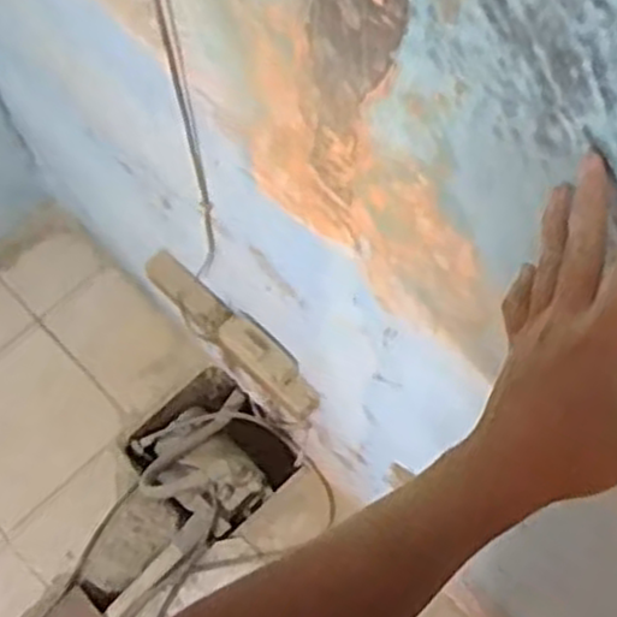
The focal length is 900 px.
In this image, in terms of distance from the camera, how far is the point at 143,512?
5.542 feet

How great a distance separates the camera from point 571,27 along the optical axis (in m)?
0.435

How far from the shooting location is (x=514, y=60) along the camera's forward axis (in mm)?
486

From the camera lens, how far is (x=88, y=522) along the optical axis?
1.634m

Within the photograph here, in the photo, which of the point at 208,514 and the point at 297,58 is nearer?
the point at 297,58

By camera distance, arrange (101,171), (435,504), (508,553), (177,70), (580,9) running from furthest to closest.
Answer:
(101,171) → (508,553) → (177,70) → (435,504) → (580,9)

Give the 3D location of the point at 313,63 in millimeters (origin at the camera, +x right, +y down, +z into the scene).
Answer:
(4, -179, 660)

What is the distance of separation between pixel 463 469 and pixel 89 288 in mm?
1508

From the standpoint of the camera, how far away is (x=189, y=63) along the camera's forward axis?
866 mm

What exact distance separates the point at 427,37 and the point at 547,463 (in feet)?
0.831

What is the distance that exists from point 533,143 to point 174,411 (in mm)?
1300

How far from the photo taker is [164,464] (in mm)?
1664

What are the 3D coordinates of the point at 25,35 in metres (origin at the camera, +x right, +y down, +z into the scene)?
(-0.479, -0.463, 1.535)

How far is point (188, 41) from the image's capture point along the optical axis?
2.758ft

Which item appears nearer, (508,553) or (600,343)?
(600,343)

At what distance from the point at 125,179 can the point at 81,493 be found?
0.613 meters

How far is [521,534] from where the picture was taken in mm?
1227

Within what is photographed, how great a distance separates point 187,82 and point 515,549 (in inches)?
30.51

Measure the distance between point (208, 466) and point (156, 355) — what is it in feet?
1.162

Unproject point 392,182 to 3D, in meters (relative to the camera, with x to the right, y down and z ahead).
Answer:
(0.065, -0.098, 0.697)

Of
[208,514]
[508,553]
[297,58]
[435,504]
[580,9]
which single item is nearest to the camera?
[580,9]

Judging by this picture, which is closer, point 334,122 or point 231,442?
point 334,122

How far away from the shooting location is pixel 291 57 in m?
0.682
